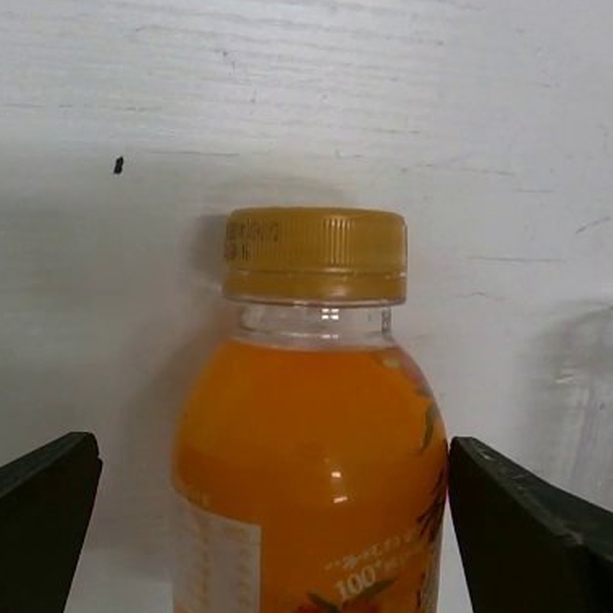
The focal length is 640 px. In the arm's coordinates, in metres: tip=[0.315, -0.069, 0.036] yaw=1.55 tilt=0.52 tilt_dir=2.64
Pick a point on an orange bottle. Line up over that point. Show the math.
Orange bottle: at (309, 474)
Going straight down, the gripper lands at: (269, 451)
Offset right in the image ≈ 0.001 m
Offset up in the image ≈ 0.015 m (as if seen from straight overhead; perspective puts the point's pixel below the landing spot)
Image right, in the arm's axes = (cos(yaw), sin(yaw)) = (cos(1.55), sin(1.55)) = (0.021, 1.000)
Image up, in the arm's axes = (-sin(yaw), cos(yaw)) = (-1.000, 0.021)
Move = offset right × image right + offset up × image up = 0.001 × (0.021, 1.000) + 0.015 × (-1.000, 0.021) = (-0.015, 0.001) m
Target = tip + move = (0.315, -0.069) + (-0.015, 0.001) = (0.300, -0.068) m
Length of the move = √((-0.015)² + 0.001²) = 0.015 m
Lined up before moving (within 0.02 m)? 0.015 < 0.02, so yes
